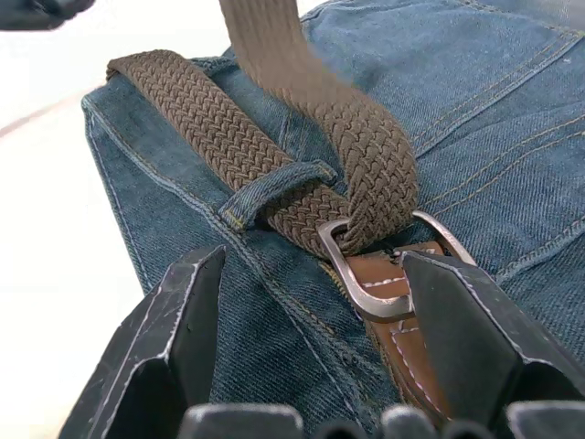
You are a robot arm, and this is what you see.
Looking through the camera, the buckle at (366, 266) is about eleven centimetres away.
The vector from the spot at pixel (328, 407) to the buckle at (366, 266) has a length of four centimetres.
Looking at the spot at pixel (337, 26) and the spot at pixel (357, 239), the camera sits closer to the spot at pixel (357, 239).
Checking the spot at pixel (569, 186) against the spot at pixel (328, 407), the one with less depth is the spot at pixel (328, 407).
